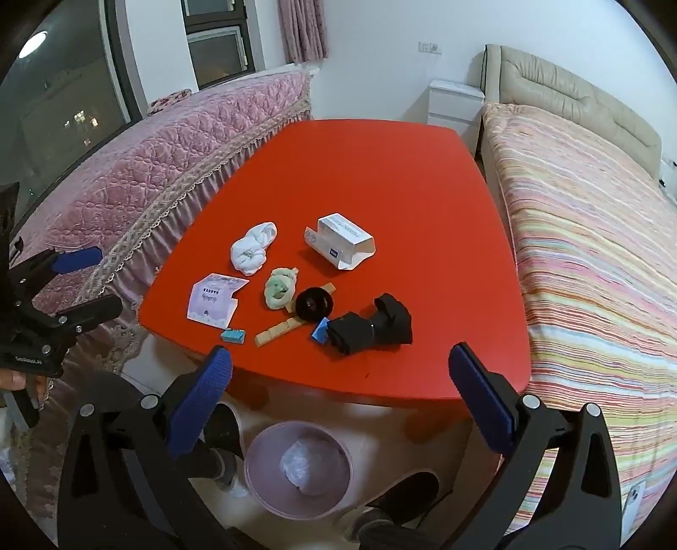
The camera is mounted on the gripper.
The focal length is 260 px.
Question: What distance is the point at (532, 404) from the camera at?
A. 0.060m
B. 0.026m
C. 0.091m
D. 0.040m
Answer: A. 0.060m

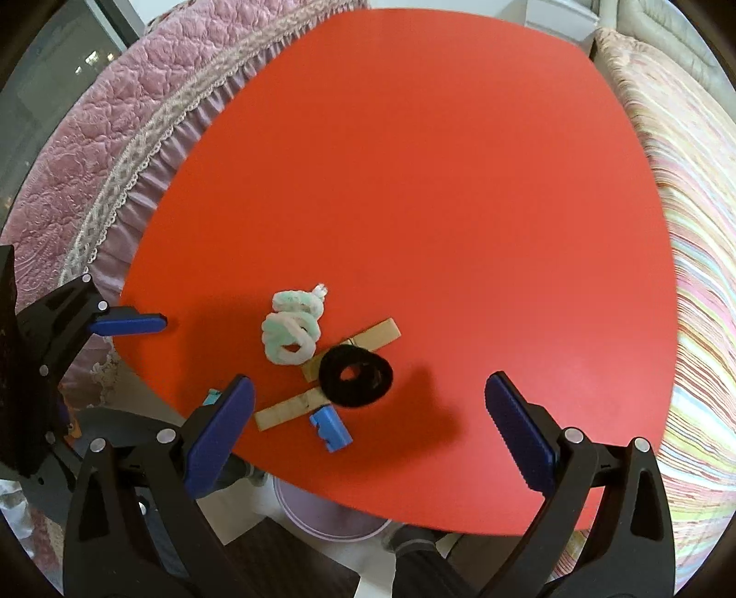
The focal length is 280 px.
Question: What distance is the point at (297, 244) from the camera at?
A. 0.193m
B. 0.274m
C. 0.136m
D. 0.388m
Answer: A. 0.193m

